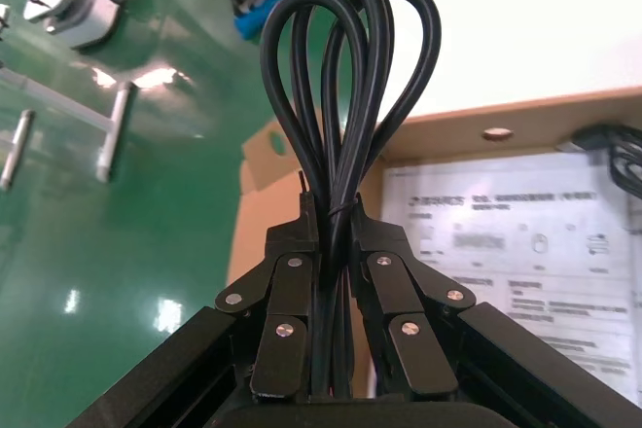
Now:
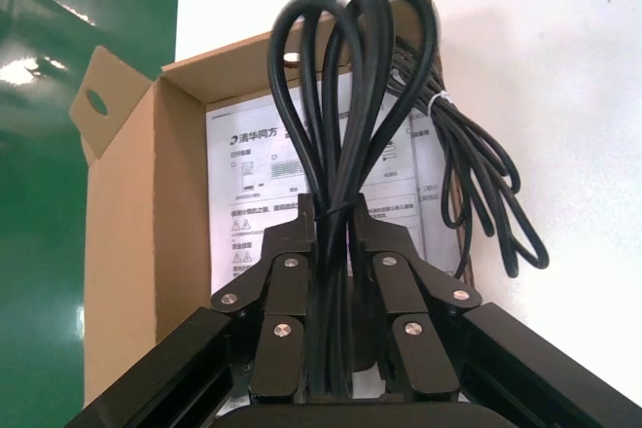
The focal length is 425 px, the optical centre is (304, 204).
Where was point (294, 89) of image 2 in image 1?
[489, 160]
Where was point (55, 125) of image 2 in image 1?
[179, 135]
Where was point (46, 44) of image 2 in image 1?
[184, 63]
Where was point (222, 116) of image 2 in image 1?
[403, 175]
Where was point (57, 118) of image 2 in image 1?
[182, 129]
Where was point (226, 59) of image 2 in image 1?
[429, 126]
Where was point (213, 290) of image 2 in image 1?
hidden
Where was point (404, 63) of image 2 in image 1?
[640, 158]
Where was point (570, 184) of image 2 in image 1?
out of view
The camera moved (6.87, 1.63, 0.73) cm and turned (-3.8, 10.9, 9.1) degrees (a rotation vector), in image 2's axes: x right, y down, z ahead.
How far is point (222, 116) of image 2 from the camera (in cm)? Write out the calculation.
Match in image 1: (403, 175)
Lens distortion: small
Corrected for the turn = (403, 175) rotated by (3.8, -10.9, -9.1) degrees = (313, 139)
Disparity in x = 313 - 222 = 91 px
Pixels from centre = 313 - 304 = 9 px
Depth = (focal length * move right - pixels from centre * move ahead) / disparity = (425 * 6.87 - 9 * 0.73) / 91 = (2919.75 - 6.57) / 91 = 2913.18 / 91 = 32.0 cm
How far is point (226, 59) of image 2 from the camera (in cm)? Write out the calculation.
Match in image 1: (429, 126)
Lens distortion: small
Corrected for the turn = (429, 126) rotated by (3.8, -10.9, -9.1) degrees = (331, 87)
Disparity in x = 331 - 226 = 105 px
Pixels from centre = 331 - 304 = 27 px
Depth = (focal length * move right - pixels from centre * move ahead) / disparity = (425 * 6.87 - 27 * 0.73) / 105 = (2919.75 - 19.71) / 105 = 2900.04 / 105 = 27.6 cm
